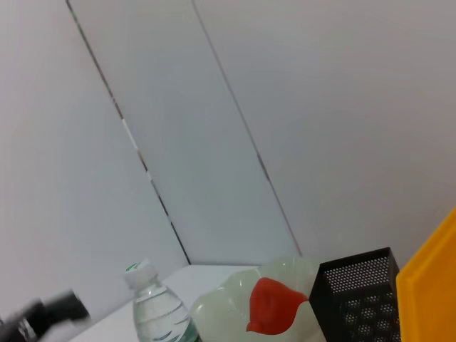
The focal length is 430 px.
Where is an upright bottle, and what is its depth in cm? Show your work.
Pixel: (158, 308)
Opposite edges: (132, 309), (179, 299)
Apparent size = sqrt((179 - 132)**2 + (309 - 299)**2) = 48 px
Actual size ~ 5.0 cm
Distance from the camera = focal length * actual size / apparent size = 430 * 5.0 / 48 = 44.8 cm
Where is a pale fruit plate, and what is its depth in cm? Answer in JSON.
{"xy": [229, 308], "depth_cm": 62.9}
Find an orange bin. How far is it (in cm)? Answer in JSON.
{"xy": [427, 288], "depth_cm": 32.6}
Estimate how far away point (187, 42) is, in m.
0.719
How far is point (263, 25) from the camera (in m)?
0.589
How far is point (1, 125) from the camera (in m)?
0.857
